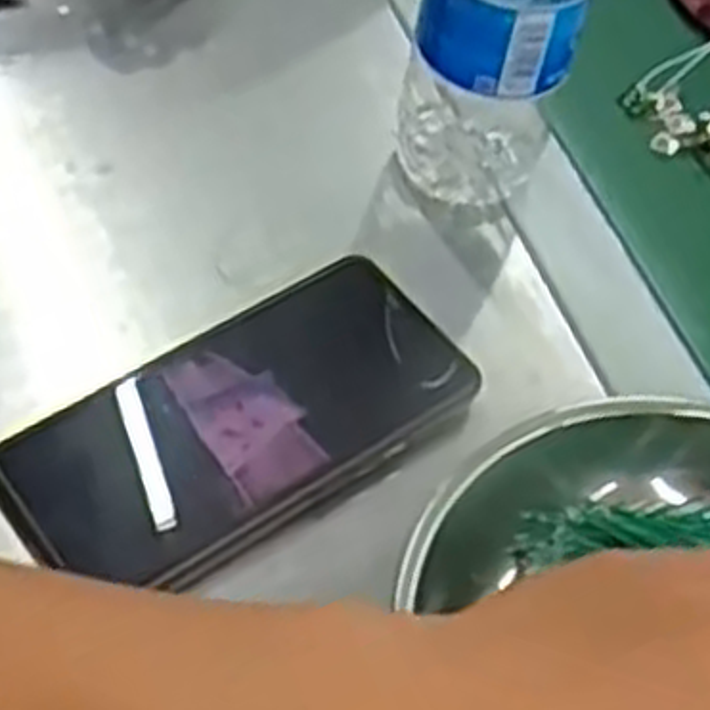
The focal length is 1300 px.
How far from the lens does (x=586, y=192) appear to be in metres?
0.580

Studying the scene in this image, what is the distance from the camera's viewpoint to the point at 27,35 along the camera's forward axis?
60.0 centimetres

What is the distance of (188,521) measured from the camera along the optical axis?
0.434 m

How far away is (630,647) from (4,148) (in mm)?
353

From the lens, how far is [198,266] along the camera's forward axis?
520mm

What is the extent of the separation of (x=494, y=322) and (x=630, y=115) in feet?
0.378

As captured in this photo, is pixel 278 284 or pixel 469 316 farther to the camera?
pixel 469 316

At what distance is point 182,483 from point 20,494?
5.5 cm

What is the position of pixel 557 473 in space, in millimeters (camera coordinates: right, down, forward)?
(68, 40, 438)

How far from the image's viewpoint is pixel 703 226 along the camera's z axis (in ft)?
1.919

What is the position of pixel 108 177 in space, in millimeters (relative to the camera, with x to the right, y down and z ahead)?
(-104, -75, 544)

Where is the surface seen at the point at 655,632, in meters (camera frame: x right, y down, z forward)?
(0.071, 0.066, 0.310)

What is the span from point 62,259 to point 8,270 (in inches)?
0.83

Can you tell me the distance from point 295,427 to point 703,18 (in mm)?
331

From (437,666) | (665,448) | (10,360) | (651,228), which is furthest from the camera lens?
(651,228)

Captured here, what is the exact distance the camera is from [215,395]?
0.464m

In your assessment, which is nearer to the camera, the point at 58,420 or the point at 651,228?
the point at 58,420

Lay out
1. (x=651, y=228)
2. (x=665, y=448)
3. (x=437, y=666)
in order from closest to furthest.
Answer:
1. (x=437, y=666)
2. (x=665, y=448)
3. (x=651, y=228)

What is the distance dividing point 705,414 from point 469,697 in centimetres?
17.5

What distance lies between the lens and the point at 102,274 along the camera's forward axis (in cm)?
50.7

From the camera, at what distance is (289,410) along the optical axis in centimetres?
46.1

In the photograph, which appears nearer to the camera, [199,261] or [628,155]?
[199,261]

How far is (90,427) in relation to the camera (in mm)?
453
